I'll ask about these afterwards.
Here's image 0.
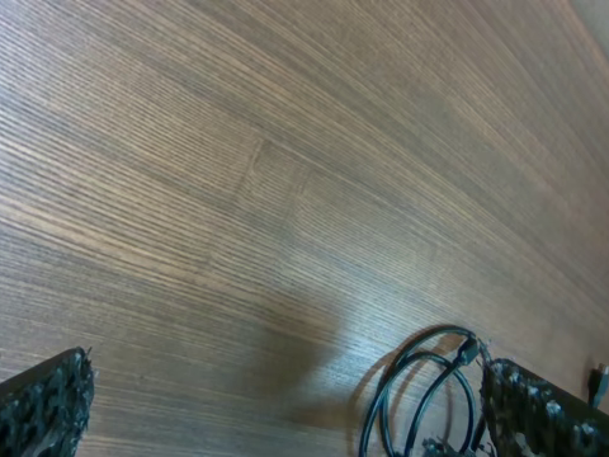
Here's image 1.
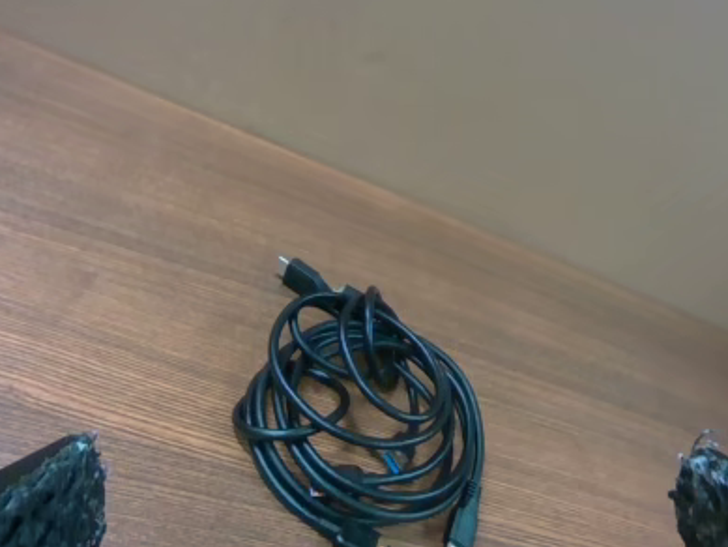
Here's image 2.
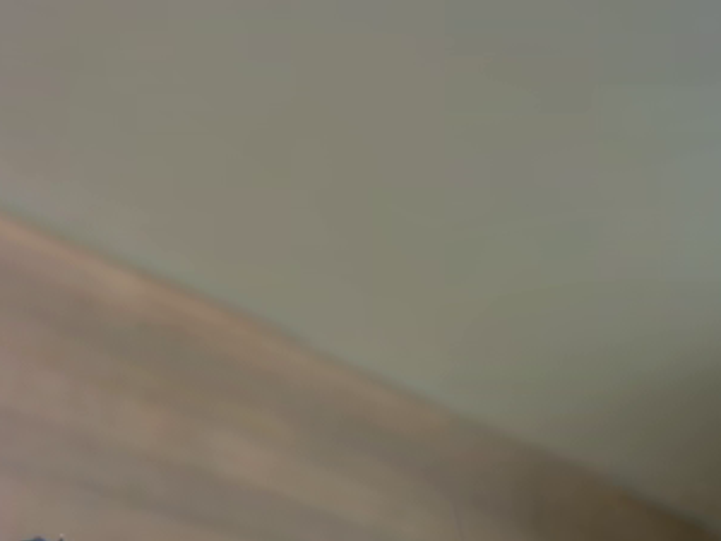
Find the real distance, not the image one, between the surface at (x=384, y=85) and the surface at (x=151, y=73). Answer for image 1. 221 mm.
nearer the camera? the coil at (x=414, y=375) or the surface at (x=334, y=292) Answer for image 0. The surface at (x=334, y=292).
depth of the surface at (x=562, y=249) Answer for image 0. 427 mm.
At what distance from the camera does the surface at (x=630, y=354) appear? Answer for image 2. 832 mm.
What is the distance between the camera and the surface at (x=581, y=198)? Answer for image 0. 439 mm.
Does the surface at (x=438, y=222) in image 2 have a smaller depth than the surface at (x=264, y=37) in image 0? No.
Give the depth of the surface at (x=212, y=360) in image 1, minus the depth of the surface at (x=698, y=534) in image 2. -676 mm.
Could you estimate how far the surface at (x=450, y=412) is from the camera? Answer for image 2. 869 mm.
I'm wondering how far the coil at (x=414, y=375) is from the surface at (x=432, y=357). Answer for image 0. 21 mm.
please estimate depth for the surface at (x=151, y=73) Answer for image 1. 578 mm.
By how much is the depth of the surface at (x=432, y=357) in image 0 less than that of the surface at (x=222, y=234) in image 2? 375 mm.
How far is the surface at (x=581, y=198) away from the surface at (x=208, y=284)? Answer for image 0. 409 mm.
